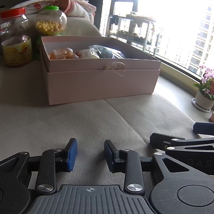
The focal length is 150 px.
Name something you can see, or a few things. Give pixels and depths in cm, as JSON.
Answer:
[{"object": "cushion", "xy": [8, 119], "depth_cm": 17.3}]

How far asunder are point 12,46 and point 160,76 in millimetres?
2227

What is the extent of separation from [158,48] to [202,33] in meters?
0.819

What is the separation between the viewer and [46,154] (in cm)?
8.9

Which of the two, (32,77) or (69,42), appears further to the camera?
(69,42)

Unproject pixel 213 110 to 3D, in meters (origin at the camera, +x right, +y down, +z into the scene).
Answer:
(1.300, 0.045, 1.502)

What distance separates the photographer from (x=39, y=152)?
144 mm

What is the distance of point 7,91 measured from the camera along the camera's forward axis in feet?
0.735

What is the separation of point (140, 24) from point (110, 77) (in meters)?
2.460

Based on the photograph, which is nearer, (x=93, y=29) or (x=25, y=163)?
(x=25, y=163)

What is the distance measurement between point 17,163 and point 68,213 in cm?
4.9

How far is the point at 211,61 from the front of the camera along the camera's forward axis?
1834mm

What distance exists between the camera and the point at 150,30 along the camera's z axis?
1.957m

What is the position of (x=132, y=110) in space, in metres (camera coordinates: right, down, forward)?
(0.039, 0.006, 0.234)

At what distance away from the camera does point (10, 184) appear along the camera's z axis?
0.053 m

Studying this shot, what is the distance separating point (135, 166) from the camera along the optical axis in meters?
0.082

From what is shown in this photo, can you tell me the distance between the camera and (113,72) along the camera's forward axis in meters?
0.227

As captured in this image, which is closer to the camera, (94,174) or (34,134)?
(94,174)
